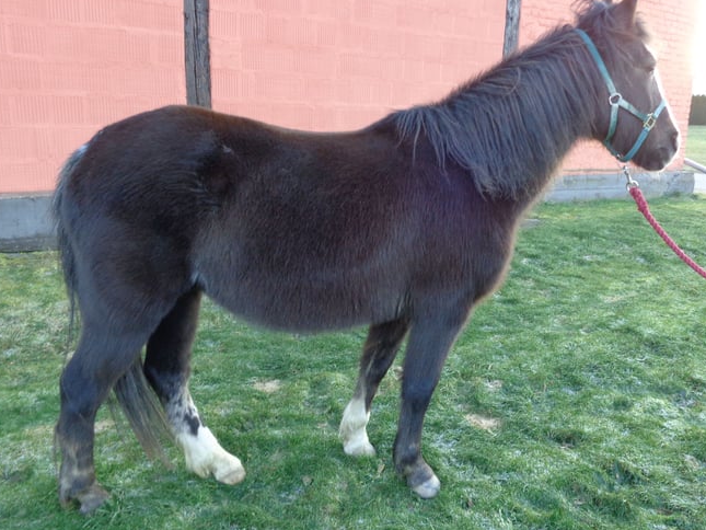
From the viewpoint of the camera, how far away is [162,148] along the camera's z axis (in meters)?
1.80

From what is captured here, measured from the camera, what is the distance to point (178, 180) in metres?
1.77

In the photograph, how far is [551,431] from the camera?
255 centimetres

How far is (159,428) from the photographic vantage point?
2136 millimetres

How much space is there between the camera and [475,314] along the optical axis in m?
4.06

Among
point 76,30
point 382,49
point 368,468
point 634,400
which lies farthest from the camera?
point 382,49

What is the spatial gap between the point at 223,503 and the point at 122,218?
117 cm

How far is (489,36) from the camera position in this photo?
706cm

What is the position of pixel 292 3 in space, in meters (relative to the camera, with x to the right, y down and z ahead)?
(-0.66, -2.88, 5.61)

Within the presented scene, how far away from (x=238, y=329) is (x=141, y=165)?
2.11 metres

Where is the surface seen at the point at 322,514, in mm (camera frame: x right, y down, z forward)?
(-117, 961, 2009)

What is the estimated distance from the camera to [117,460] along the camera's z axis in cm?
228

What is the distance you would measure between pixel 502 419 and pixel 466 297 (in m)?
0.98

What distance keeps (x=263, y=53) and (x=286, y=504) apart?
15.9 ft

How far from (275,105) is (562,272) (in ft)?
11.8

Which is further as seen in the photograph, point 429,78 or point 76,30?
point 429,78

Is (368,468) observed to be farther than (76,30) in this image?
No

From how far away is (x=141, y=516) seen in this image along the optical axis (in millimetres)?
1956

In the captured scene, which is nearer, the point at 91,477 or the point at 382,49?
the point at 91,477

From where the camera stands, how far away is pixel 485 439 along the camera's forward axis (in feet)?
8.16

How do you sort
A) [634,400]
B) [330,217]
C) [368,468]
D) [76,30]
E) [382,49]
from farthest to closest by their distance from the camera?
[382,49] > [76,30] > [634,400] > [368,468] > [330,217]

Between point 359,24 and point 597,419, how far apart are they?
5.18 meters

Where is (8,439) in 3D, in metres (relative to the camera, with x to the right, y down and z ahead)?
(-1.56, 0.79, 2.38)
